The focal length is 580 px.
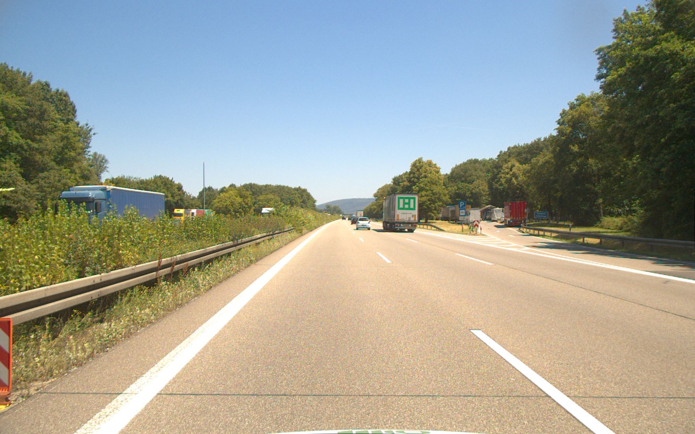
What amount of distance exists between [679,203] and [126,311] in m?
37.7

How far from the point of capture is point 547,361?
6.28m

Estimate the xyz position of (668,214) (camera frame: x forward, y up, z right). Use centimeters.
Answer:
(3899, -5, 2103)

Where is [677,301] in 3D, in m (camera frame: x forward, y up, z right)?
(11.13, -1.60, 6.18)

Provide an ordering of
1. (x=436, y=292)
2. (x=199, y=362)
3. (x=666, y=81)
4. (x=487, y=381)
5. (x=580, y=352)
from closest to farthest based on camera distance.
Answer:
(x=487, y=381) → (x=199, y=362) → (x=580, y=352) → (x=436, y=292) → (x=666, y=81)

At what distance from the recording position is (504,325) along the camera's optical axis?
27.5ft

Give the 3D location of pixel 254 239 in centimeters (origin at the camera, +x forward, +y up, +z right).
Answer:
(2333, -101, -393)

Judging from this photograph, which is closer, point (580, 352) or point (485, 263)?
point (580, 352)

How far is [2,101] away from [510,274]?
54.9m

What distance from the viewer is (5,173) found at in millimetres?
53698

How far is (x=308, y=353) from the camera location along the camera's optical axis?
6543mm

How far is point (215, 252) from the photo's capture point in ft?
50.7

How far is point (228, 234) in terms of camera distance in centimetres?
1718

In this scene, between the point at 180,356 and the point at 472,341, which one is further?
the point at 472,341

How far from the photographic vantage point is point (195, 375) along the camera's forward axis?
567 centimetres

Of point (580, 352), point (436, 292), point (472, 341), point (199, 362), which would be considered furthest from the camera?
point (436, 292)

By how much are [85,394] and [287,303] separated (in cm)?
538

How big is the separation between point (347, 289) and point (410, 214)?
49.3 m

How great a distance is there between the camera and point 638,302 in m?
11.0

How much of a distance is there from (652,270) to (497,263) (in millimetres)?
4734

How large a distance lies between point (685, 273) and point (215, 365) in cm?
1584

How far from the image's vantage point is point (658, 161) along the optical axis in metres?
29.6
